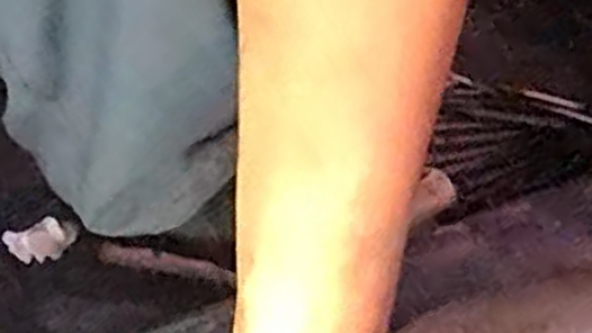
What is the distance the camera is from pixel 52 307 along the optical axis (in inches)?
19.27

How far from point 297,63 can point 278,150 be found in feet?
0.086

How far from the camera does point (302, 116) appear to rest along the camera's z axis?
256 mm

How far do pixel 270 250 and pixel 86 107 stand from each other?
160 millimetres

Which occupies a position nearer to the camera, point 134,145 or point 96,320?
point 134,145

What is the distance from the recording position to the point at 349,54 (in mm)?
249

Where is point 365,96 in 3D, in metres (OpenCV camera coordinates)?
(0.019, -0.020, 0.248)

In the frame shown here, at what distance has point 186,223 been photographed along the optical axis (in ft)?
1.486

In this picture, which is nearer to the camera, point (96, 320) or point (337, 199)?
point (337, 199)

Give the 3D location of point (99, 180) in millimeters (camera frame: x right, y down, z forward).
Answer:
(-94, 7, 420)

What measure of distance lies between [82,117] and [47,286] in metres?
0.146

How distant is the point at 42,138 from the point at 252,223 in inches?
8.75

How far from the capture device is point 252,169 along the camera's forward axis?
0.273 m

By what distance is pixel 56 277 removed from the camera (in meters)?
0.505

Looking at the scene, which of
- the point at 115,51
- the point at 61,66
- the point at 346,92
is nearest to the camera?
the point at 346,92

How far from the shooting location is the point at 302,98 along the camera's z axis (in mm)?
257

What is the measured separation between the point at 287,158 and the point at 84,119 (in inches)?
6.47

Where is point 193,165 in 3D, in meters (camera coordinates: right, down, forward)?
(-0.053, 0.000, 0.451)

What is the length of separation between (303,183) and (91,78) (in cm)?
13.7

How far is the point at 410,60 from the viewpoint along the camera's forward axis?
25.7 centimetres

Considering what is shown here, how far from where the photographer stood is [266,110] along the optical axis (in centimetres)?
26.8

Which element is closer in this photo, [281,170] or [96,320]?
[281,170]

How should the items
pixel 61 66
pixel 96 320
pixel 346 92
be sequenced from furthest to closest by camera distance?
1. pixel 96 320
2. pixel 61 66
3. pixel 346 92
